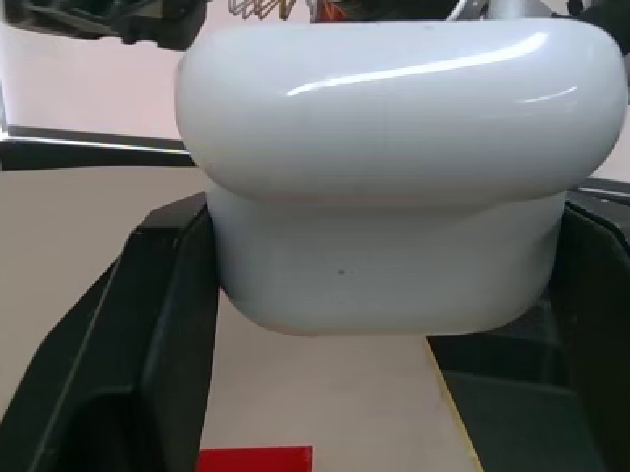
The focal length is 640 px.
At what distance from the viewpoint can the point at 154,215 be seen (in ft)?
0.302

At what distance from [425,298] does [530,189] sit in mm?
24

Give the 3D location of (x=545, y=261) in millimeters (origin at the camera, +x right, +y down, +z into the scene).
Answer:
(33, 4, 91)

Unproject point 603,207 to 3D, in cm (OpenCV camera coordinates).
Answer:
(4.0, -0.4, 8.8)

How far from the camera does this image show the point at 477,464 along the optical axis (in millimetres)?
305

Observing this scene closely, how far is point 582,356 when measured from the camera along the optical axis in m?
0.085

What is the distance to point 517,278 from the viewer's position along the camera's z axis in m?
0.090

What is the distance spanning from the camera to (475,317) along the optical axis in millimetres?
94

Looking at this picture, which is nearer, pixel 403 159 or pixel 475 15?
pixel 403 159

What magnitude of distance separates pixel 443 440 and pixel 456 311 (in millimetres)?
245

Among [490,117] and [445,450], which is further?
[445,450]

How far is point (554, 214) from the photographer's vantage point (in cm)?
8.7

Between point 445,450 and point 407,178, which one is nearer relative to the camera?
point 407,178

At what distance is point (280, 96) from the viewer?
71 millimetres

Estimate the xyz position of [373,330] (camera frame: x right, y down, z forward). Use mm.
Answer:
(9, 14, 97)

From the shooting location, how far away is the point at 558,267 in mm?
95

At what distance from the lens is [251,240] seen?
0.089 metres

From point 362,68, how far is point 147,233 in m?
0.036

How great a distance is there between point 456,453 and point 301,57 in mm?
277
